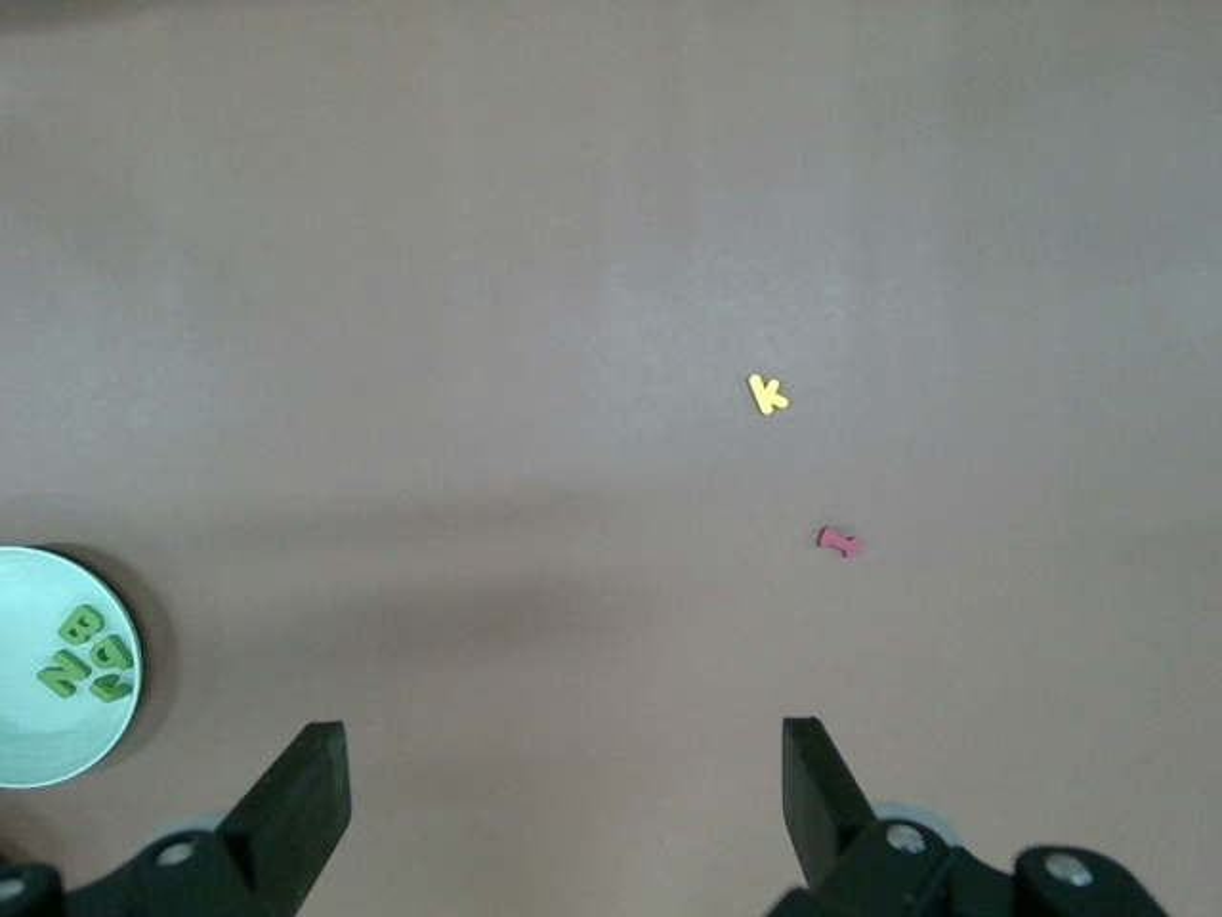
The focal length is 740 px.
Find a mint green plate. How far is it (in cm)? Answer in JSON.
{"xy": [69, 644], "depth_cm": 60.7}
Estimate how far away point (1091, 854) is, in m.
0.097
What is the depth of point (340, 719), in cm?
62.3
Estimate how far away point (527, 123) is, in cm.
58.7
